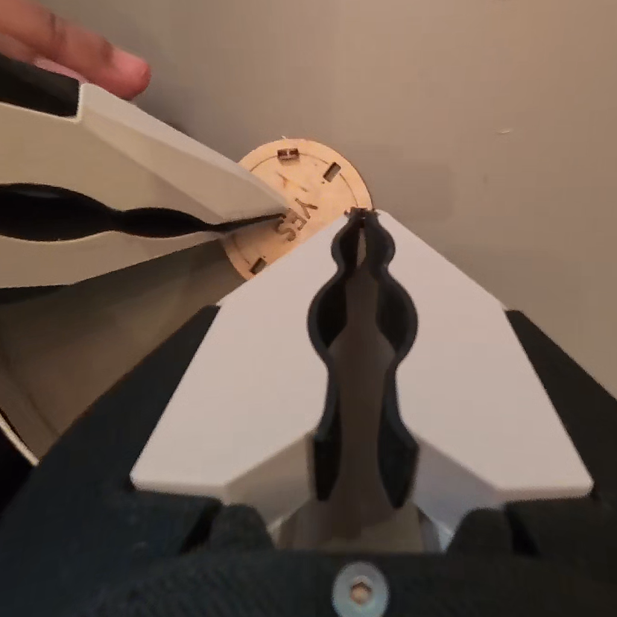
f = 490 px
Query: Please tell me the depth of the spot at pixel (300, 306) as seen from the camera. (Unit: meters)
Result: About 0.096m.
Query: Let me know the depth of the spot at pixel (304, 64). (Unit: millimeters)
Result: Around 150mm.
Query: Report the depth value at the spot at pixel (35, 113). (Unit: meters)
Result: It's 0.104m away.
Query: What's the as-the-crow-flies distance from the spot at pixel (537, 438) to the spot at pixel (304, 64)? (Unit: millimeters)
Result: roughly 132mm
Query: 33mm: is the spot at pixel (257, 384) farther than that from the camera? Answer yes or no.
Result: Yes.
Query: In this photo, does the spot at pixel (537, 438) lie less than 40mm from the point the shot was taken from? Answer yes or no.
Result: No.
